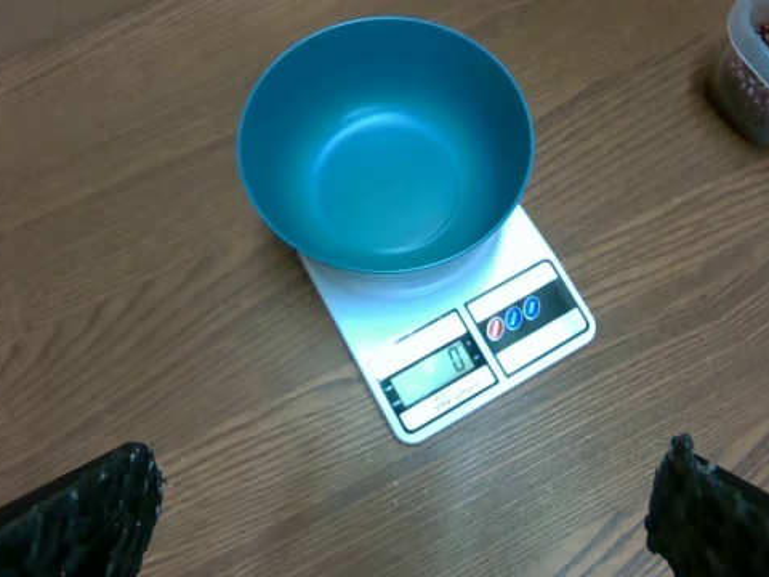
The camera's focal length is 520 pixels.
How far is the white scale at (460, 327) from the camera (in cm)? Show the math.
Real span ≈ 15.1 cm
Edges: (353, 354), (548, 247)
Apparent span = sqrt((548 - 353)^2 + (354 - 247)^2) = 222 px
Distance from the camera = focal length * real span / apparent span = 520 * 15.1 / 222 = 35.4 cm
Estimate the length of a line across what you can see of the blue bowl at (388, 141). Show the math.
Real span ≈ 16.6 cm
Edges: (239, 145), (534, 145)
Apparent span = 534 - 239 = 295 px
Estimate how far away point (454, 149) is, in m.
0.358
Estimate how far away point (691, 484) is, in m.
0.084
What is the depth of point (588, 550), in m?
0.318
